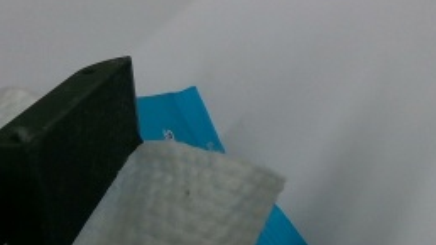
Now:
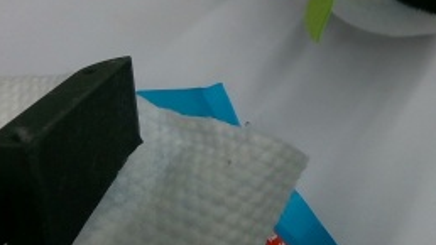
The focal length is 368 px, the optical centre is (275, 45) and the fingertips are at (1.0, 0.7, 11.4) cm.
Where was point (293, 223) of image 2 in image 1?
[272, 243]
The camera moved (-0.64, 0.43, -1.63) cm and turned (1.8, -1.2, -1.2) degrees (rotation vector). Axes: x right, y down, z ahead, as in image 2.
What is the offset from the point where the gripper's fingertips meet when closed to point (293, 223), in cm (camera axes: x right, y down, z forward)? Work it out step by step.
Match in image 1: (272, 243)
Lens distortion: small
With the camera's turn undone = (272, 243) rotated by (-1.8, 1.2, 1.2) degrees = (275, 258)
Shift in y = 258 - 223 = 35 px
Pixels from centre = 258 - 45 = 213 px
Depth = (focal length * move down - pixels from centre * move ahead) / shift = (368 * 0.43 - 213 * (-1.63)) / 35 = (158.24 - (-347.19)) / 35 = 505.43 / 35 = 14.4 cm
Right of the camera = (x - centre x) * depth / focal length = (293 - 275) * 14.4 / 368 = 0.7 cm
Down from the camera = (y - centre y) * depth / focal length = (223 - 45) * 14.4 / 368 = 7.0 cm
From the fingertips = (right, down, depth) - fingertips = (0.7, 7.0, 14.4) - (1.0, 0.7, 11.4) = (-0.3, 6.3, 3.0) cm
If I closed now, would that point be between the fingertips? no
